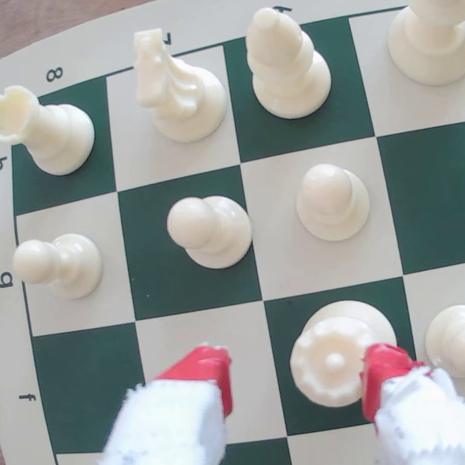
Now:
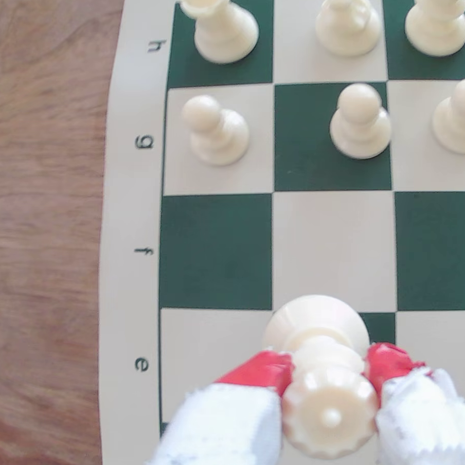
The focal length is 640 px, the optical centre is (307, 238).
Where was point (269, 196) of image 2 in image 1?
[132, 326]
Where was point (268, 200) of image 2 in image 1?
[132, 330]
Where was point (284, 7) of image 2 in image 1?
[116, 92]
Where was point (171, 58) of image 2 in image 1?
[14, 177]
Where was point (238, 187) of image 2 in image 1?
[100, 319]
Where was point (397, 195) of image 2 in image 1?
[267, 304]
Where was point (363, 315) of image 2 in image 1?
[255, 442]
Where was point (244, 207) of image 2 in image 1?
[109, 340]
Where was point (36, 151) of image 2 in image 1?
out of view
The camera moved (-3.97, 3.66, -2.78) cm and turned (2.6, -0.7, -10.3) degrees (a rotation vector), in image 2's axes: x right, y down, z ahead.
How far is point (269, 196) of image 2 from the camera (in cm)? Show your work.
In image 1: (132, 326)
Lens distortion: too large to triangulate
Depth by eye: about 20.1 cm
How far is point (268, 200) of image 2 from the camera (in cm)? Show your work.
In image 1: (132, 330)
Lens distortion: too large to triangulate
Depth by eye: about 20.1 cm
